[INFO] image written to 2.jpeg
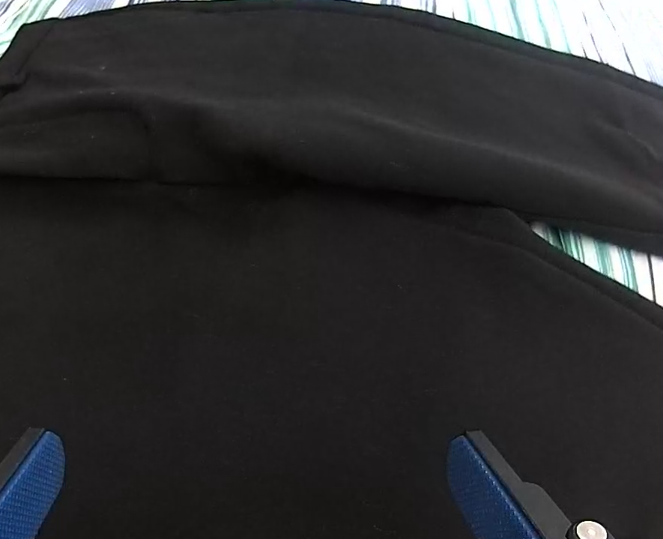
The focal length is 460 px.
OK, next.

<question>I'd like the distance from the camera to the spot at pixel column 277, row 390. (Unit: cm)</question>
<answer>Close to 15.3 centimeters.</answer>
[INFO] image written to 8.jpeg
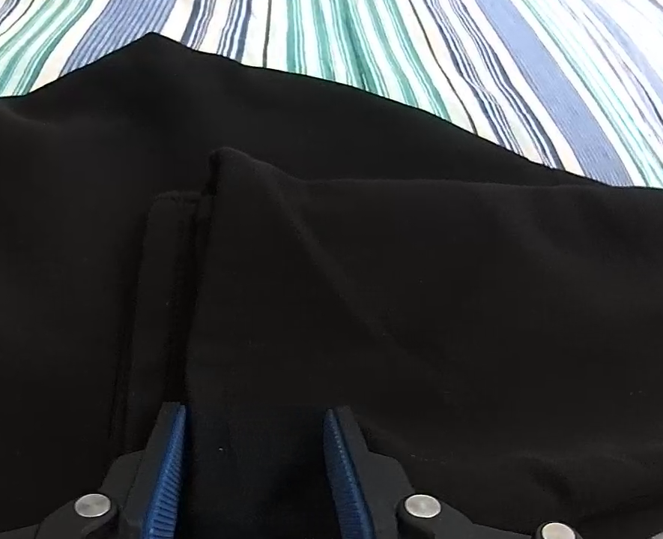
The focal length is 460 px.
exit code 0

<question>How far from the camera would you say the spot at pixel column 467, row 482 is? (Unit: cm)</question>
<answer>Maybe 12.3 centimeters.</answer>
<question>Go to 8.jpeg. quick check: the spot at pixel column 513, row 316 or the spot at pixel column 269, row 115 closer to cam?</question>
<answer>I'd say the spot at pixel column 513, row 316.</answer>
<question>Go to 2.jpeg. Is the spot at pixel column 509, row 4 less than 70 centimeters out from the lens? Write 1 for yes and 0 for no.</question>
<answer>1</answer>
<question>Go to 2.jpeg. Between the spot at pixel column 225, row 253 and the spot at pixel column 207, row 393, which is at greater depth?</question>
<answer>The spot at pixel column 225, row 253.</answer>
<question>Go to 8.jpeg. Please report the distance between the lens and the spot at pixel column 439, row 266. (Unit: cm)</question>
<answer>Roughly 16.0 centimeters from the viewpoint.</answer>
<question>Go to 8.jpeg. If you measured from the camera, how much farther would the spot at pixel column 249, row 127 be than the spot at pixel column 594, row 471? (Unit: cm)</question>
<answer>About 5.9 centimeters.</answer>
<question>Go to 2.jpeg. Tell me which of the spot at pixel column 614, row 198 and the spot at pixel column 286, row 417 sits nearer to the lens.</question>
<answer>The spot at pixel column 286, row 417 is in front.</answer>
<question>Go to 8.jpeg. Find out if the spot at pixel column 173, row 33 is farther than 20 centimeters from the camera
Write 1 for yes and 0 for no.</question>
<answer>1</answer>
